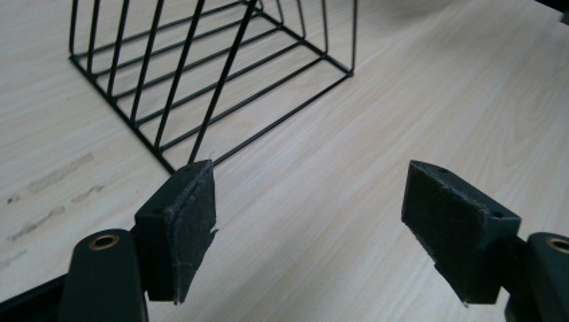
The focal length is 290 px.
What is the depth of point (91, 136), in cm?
20.3
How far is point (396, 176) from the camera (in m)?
0.224
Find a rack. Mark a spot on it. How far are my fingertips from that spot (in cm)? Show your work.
Where the fingertips would meet: pixel (309, 180), depth ≈ 11.4 cm
Rack: pixel (250, 48), depth ≈ 29.0 cm
Forward = object depth − fingertip depth = 29.0 − 11.4 = 17.6 cm
Right of the fingertips ≈ -4.4 cm
Down from the fingertips ≈ -11.9 cm
Straight-line distance = √(forward² + right² + down²) = √(17.6² + (-4.4)² + (-11.9)²) = 21.7 cm
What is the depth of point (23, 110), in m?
0.207
